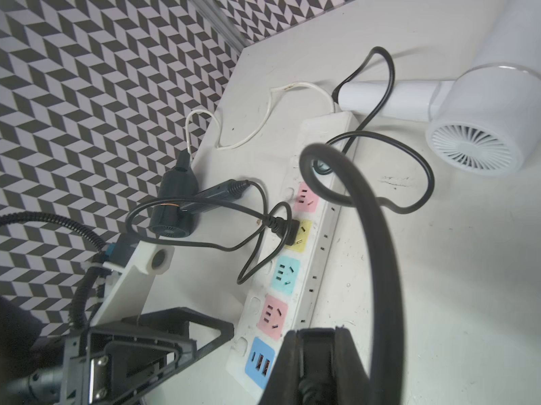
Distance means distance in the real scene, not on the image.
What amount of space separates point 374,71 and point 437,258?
230mm

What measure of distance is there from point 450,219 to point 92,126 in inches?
24.78

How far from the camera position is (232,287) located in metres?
0.317

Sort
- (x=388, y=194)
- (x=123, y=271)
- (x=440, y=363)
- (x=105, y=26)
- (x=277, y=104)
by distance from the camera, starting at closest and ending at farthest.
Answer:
1. (x=440, y=363)
2. (x=388, y=194)
3. (x=123, y=271)
4. (x=277, y=104)
5. (x=105, y=26)

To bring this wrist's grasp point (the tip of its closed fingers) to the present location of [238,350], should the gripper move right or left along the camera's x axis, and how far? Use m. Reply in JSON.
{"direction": "left", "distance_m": 0.051}

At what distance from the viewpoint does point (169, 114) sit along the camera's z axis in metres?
0.597

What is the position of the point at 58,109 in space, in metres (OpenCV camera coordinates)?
(-0.389, -0.161, 0.480)

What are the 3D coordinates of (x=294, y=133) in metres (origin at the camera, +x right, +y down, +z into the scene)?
(0.039, -0.098, 0.345)

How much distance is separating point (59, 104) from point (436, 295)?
0.651 m

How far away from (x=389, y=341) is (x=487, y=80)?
0.168m

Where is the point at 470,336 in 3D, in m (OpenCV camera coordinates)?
(0.141, 0.088, 0.141)

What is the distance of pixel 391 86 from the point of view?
210mm

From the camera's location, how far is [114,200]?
1.818ft

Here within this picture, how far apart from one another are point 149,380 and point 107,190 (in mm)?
457

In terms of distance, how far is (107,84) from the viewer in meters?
0.514

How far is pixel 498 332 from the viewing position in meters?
0.132

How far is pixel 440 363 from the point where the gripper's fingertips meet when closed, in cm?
13.2

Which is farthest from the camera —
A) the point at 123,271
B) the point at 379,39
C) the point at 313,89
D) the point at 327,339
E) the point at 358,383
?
the point at 313,89

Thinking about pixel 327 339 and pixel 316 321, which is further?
pixel 316 321

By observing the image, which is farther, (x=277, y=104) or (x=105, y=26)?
(x=105, y=26)

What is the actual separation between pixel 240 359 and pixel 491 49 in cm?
32.5

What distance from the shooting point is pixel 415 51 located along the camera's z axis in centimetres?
25.0

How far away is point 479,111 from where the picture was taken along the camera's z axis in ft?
0.416

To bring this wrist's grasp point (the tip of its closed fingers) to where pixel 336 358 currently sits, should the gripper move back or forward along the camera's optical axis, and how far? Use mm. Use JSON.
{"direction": "back", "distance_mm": 24}

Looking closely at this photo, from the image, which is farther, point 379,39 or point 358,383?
point 379,39

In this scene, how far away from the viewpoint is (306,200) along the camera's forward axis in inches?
9.98

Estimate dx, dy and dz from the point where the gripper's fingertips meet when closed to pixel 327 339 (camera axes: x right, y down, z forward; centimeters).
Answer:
(0.3, -0.8, -1.4)
